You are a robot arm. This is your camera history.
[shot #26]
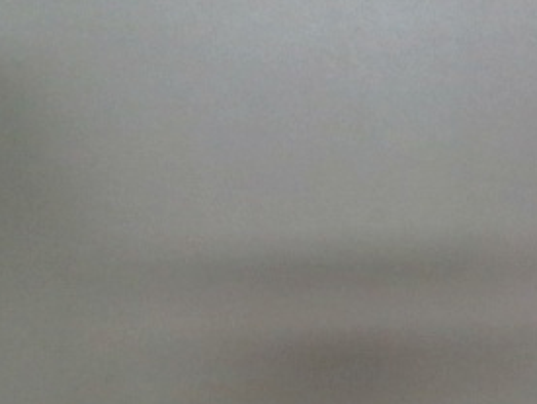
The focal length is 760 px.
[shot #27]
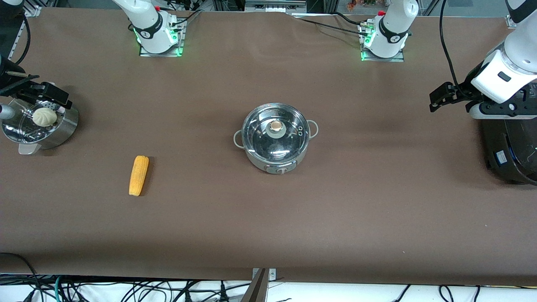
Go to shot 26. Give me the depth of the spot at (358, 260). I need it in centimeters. Approximately 57.4 centimetres.
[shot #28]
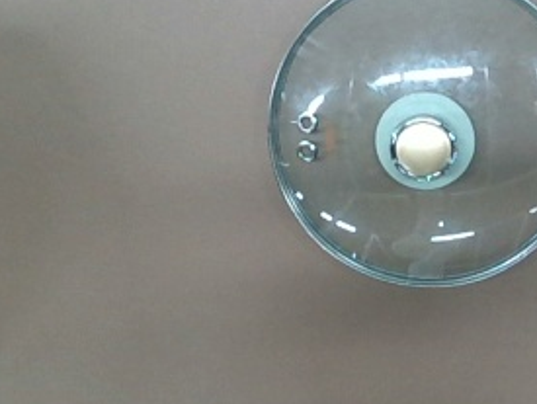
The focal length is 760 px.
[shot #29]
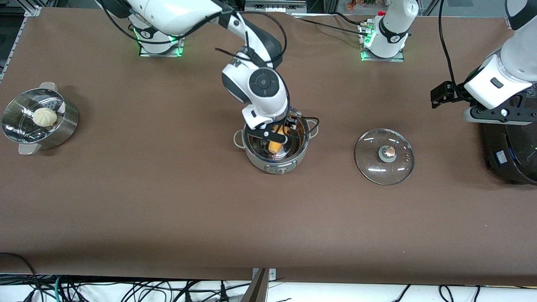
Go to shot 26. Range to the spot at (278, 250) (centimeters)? It's about 58.3 centimetres away.
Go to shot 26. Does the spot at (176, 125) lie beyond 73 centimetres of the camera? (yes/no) No.
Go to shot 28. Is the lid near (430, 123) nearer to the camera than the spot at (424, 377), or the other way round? The lid near (430, 123) is nearer.
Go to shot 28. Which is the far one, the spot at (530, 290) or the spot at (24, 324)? The spot at (24, 324) is the more distant one.
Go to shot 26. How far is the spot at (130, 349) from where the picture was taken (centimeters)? 61.5 centimetres from the camera.
